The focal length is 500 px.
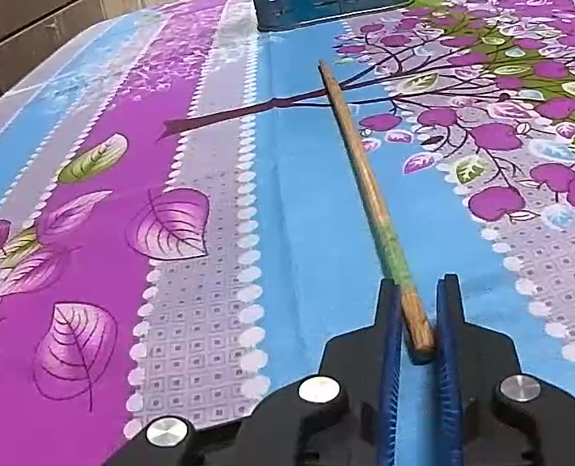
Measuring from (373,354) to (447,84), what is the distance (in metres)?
0.203

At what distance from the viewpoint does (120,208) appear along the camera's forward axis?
8.74 inches

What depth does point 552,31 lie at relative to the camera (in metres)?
0.294

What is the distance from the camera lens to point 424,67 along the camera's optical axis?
0.277 metres

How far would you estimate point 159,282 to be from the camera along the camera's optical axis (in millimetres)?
174

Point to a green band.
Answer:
(388, 251)

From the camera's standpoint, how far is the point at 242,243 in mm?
181

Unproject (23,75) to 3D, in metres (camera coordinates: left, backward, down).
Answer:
(0.559, -0.880, -0.286)

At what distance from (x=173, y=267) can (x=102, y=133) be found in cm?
16.9

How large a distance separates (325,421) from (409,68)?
9.95 inches

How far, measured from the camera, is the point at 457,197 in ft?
0.562

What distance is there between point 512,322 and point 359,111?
153 millimetres

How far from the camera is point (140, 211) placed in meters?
0.216

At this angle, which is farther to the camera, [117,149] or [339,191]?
[117,149]

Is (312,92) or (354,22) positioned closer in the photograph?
(312,92)

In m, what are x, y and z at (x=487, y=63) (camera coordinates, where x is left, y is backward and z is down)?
(-0.116, -0.264, -0.100)

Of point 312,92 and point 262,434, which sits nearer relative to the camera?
point 262,434

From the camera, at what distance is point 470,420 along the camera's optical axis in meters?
0.071
